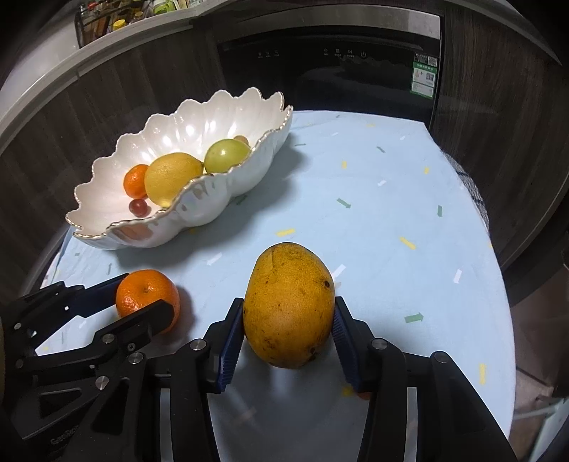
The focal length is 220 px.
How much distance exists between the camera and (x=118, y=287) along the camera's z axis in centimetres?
11.5

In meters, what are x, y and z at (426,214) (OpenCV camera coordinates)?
(0.124, -0.027, 0.165)

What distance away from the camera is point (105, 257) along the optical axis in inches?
7.36

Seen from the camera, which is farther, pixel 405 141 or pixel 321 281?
pixel 405 141

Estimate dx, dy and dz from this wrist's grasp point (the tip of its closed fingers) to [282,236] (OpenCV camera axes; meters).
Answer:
(-0.005, -0.043, 0.045)

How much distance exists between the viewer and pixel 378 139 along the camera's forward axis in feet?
0.818

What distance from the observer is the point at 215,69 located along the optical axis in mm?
490

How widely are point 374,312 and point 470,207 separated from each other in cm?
15.3

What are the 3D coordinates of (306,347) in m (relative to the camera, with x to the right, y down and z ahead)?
(0.009, 0.046, 0.089)

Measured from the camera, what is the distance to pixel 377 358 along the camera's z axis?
0.226 feet

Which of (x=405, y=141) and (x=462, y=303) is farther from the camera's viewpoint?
(x=405, y=141)

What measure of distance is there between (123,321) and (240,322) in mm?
64

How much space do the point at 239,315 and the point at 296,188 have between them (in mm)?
142

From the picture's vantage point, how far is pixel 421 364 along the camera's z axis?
6.5 centimetres

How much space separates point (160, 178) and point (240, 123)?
0.497 feet

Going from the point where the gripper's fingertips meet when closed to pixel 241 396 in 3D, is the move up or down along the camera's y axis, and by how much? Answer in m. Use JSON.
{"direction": "down", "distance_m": 0.054}

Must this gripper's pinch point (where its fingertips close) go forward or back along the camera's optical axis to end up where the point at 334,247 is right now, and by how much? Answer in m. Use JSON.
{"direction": "forward", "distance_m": 0.032}

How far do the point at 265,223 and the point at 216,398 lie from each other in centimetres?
14.0

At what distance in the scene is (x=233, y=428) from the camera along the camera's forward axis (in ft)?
0.304

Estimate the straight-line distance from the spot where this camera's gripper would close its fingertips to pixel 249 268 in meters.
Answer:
0.047

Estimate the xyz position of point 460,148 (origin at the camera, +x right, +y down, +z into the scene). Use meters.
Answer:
(0.326, -0.181, 0.286)

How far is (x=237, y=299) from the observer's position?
114 millimetres

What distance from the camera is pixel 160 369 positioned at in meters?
0.064

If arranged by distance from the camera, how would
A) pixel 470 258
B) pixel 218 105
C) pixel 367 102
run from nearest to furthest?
pixel 470 258, pixel 218 105, pixel 367 102

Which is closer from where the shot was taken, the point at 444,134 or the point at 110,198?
the point at 110,198

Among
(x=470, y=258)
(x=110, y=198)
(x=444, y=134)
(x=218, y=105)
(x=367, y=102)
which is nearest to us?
(x=470, y=258)

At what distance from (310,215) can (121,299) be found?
160 mm
